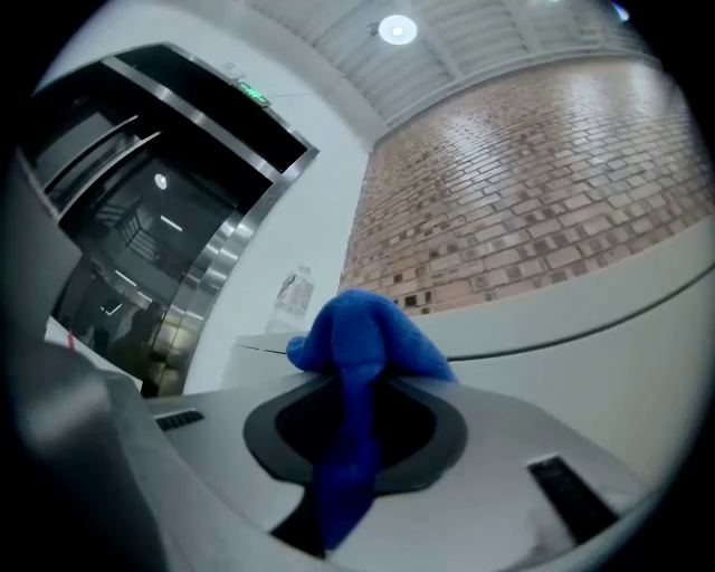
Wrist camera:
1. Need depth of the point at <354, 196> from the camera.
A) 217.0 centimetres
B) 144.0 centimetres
B
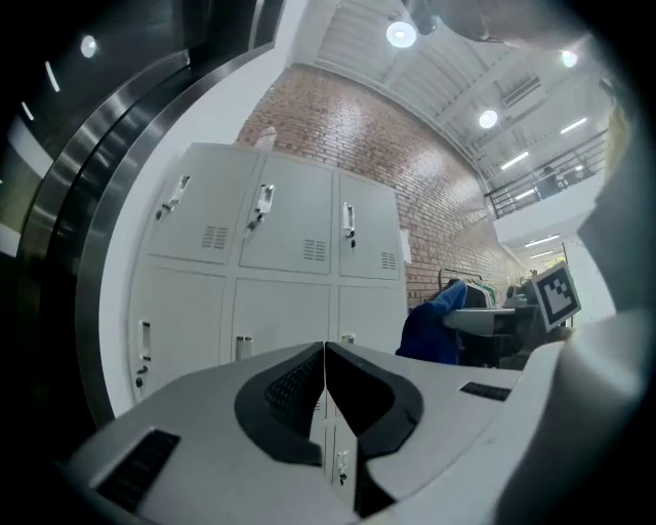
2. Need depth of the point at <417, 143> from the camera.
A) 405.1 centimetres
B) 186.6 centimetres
B
